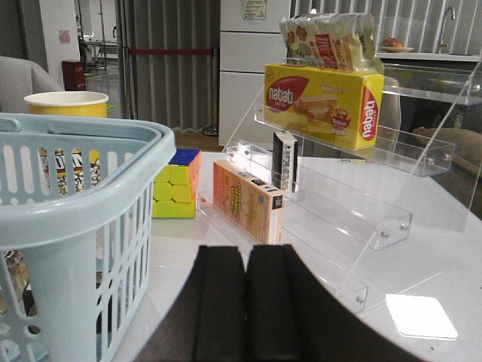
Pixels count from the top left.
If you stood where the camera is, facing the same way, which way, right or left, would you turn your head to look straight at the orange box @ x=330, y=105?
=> Right
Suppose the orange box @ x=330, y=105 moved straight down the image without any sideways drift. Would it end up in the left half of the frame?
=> No
